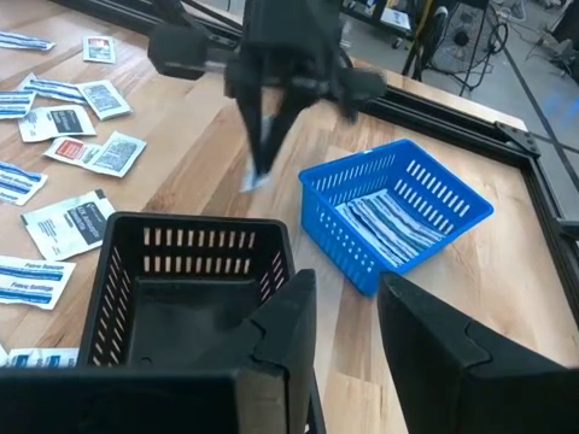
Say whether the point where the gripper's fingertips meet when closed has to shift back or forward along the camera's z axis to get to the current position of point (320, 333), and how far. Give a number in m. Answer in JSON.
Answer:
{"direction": "forward", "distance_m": 0.175}

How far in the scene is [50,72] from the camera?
0.43 metres

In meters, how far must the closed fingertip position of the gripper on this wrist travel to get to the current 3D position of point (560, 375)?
0.07

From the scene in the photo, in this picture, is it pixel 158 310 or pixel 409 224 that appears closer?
pixel 158 310

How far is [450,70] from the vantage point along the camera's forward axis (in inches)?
119.81

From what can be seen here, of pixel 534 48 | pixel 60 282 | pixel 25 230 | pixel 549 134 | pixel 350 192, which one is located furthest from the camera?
pixel 534 48

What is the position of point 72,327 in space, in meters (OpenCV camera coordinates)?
(-0.134, 0.068, 0.248)

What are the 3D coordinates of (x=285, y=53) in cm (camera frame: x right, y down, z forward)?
(-0.3, -11.7, 28.0)

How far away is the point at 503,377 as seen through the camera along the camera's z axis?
0.05 meters

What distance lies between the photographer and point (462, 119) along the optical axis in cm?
56.2

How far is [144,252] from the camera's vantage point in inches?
10.51

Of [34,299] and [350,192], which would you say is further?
[350,192]

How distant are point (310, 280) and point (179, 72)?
0.29 metres

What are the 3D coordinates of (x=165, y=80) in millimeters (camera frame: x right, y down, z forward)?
(-147, -163, 473)

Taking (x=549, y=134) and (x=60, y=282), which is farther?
(x=549, y=134)

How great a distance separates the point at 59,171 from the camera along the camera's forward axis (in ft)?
1.10

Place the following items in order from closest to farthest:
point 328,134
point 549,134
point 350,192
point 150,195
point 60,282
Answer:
point 60,282, point 150,195, point 350,192, point 328,134, point 549,134

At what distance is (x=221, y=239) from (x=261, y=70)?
5.04 inches

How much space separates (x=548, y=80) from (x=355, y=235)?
4.30 m

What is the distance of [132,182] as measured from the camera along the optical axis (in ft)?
1.13

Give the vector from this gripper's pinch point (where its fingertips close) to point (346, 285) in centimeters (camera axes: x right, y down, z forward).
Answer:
(3.1, 3.7, 21.0)

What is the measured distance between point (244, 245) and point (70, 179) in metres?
0.17

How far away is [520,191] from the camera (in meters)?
0.49

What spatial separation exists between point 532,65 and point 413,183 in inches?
171.04

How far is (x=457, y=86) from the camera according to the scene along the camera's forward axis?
2.95 metres

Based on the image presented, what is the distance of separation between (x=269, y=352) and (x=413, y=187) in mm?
364

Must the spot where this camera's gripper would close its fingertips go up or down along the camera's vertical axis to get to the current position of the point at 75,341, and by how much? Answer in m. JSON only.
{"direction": "down", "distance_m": 0.057}
